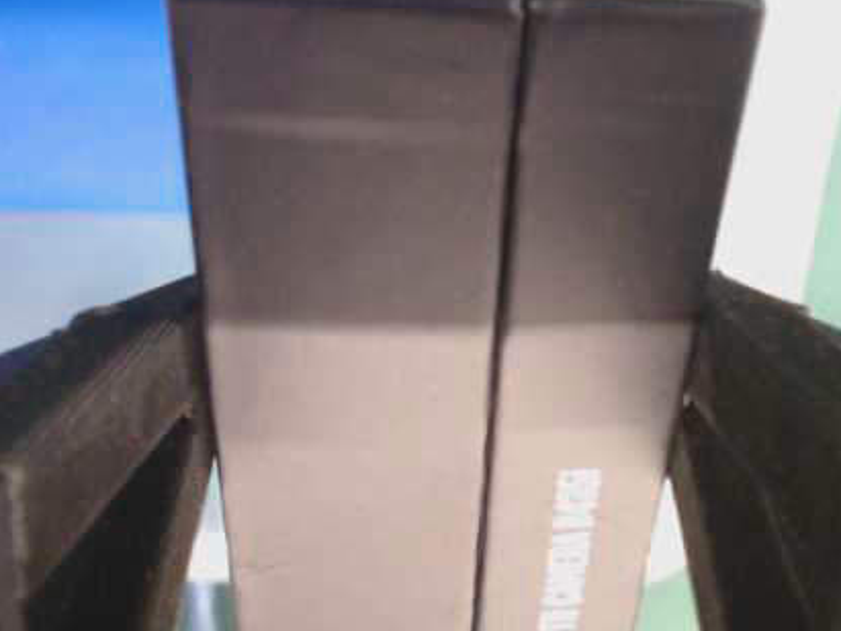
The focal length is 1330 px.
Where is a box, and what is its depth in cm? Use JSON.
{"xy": [455, 156], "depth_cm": 11.9}
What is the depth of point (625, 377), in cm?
14.0
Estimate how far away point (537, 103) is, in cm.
11.5
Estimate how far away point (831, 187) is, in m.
0.432
